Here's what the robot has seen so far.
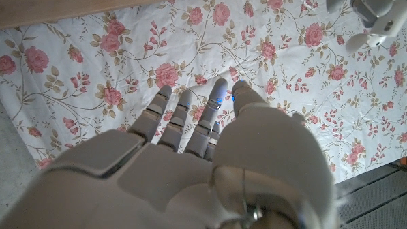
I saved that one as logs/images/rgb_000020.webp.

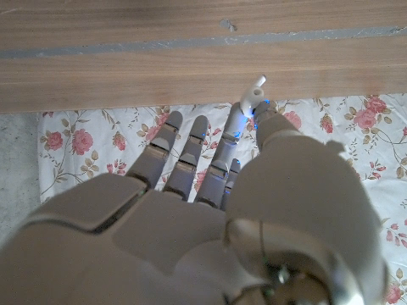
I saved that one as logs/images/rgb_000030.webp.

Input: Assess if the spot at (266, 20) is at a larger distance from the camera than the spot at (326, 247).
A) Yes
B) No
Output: A
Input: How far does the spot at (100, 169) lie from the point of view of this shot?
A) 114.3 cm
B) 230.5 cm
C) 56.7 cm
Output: C
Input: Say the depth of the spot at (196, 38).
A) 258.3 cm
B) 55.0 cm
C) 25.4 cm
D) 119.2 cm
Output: C
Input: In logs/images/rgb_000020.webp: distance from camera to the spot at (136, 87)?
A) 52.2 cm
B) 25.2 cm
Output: A
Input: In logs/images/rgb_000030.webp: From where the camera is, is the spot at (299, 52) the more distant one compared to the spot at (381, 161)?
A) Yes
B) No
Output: B
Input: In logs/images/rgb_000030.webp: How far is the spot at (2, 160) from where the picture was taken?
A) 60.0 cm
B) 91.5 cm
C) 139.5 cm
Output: A
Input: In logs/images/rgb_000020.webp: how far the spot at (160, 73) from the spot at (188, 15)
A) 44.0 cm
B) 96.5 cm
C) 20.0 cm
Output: C
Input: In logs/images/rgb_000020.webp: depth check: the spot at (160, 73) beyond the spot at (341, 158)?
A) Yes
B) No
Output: B
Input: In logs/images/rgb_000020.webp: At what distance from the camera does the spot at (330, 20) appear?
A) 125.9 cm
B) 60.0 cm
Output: B
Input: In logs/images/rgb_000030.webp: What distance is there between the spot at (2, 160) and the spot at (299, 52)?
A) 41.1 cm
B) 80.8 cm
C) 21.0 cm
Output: B
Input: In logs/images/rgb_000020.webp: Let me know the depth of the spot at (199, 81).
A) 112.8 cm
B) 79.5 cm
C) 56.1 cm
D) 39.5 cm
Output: C
